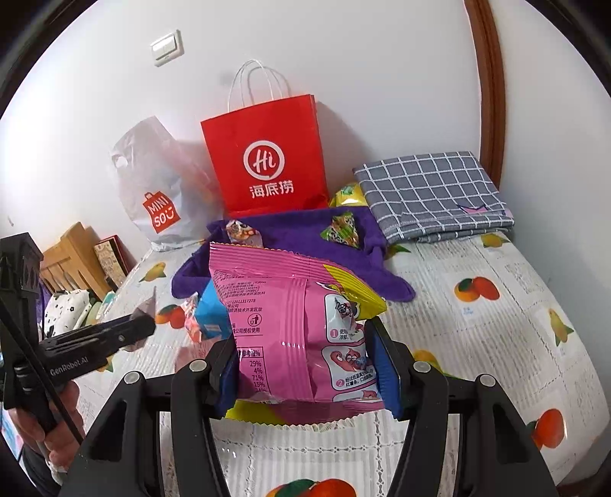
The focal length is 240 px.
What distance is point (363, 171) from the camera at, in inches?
Somewhere near 20in.

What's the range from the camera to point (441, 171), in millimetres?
That's 465mm.

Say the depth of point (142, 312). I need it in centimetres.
I'd say 16cm.

